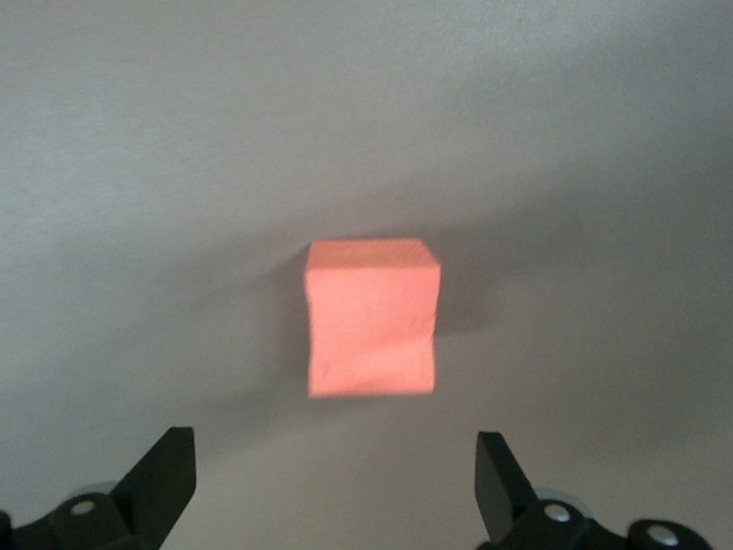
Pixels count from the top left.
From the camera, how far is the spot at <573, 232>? It's roughly 26.6 cm from the lens.
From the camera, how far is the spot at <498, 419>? It's roughly 29.9 cm from the lens.
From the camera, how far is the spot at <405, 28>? It's roughly 23.2 cm from the lens.
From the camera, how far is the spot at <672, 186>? It's roughly 26.1 cm from the lens.
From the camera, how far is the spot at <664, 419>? It's roughly 30.4 cm from the lens.
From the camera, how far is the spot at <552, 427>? It's roughly 30.2 cm from the lens.
